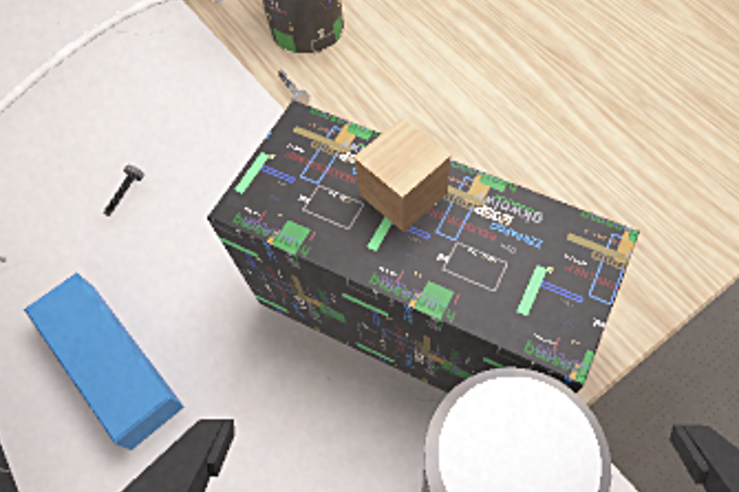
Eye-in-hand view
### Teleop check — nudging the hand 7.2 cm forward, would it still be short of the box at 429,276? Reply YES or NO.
YES

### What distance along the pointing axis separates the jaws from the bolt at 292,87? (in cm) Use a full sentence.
Only counting the approach direction, the bolt at 292,87 is forward of the fingertip plane by 29.9 cm.

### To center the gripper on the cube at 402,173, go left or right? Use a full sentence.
With the gripper as reference, the cube at 402,173 sits to the left.

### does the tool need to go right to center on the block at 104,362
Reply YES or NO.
NO

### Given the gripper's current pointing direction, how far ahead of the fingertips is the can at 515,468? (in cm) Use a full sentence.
Along the gripper's pointing direction, the can at 515,468 lies ahead of the fingertips by 1.6 cm.

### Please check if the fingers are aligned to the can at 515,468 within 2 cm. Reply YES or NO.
NO

